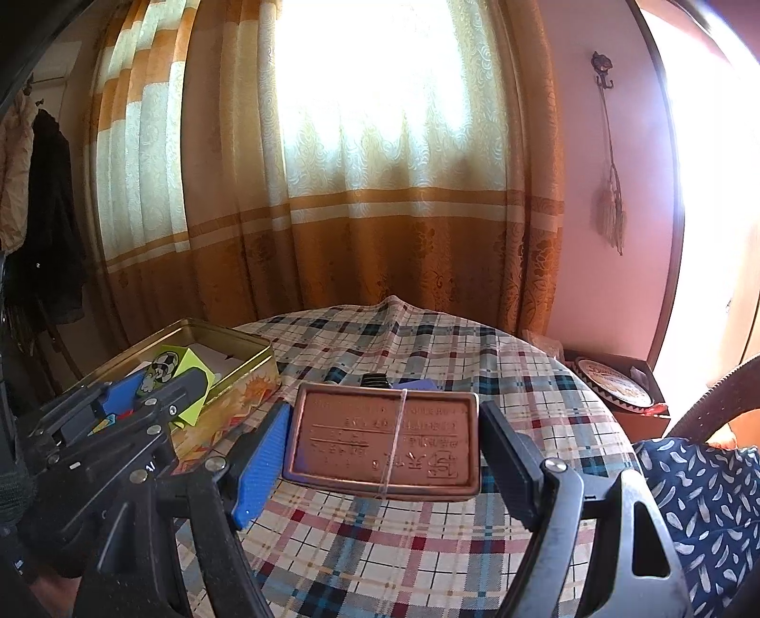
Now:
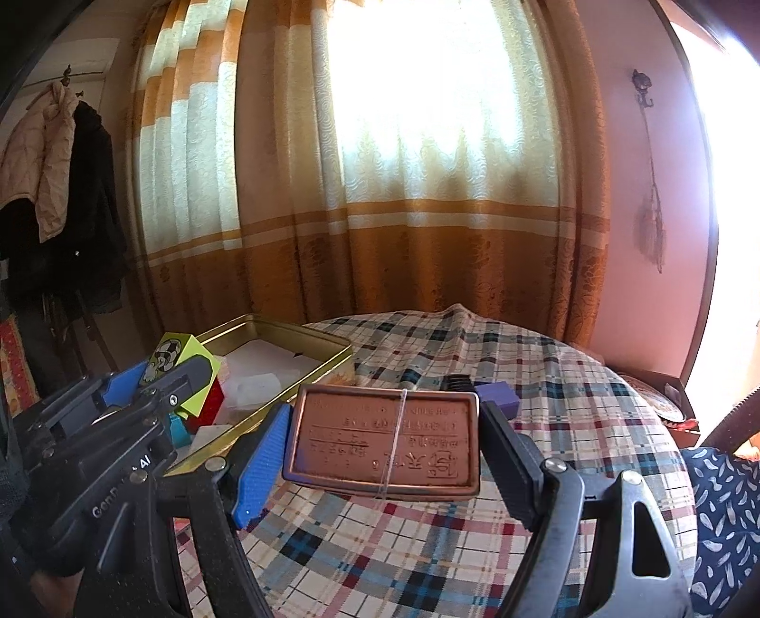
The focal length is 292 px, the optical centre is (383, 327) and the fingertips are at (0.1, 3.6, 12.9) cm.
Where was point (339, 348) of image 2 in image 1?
[259, 349]
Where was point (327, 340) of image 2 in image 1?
[250, 341]
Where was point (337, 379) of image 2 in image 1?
[258, 381]
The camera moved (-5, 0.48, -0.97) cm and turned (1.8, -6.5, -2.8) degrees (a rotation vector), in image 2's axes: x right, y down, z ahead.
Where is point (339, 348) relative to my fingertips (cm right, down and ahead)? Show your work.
In image 1: (259, 349)
Lens distortion: too large to triangulate
Depth: about 32.0 cm
Right of the camera = (x - centre x) * depth / focal length = (339 - 383) * 32.0 / 292 = -4.8 cm
Down from the camera = (y - centre y) * depth / focal length = (348 - 327) * 32.0 / 292 = 2.3 cm
From the fingertips = (right, down, depth) - fingertips = (-4.8, 2.3, 32.0) - (0.1, 3.6, 12.9) = (-4.9, -1.3, 19.1) cm
Would closing now pinch that exact spot? no
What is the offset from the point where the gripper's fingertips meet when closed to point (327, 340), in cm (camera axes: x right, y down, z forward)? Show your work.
In image 1: (250, 341)
Lens distortion: too large to triangulate
Depth: about 32.9 cm
Right of the camera = (x - centre x) * depth / focal length = (327 - 383) * 32.9 / 292 = -6.3 cm
Down from the camera = (y - centre y) * depth / focal length = (340 - 327) * 32.9 / 292 = 1.5 cm
From the fingertips = (right, down, depth) - fingertips = (-6.3, 1.5, 32.9) - (0.1, 3.6, 12.9) = (-6.4, -2.1, 20.0) cm
Would closing now pinch that exact spot? no
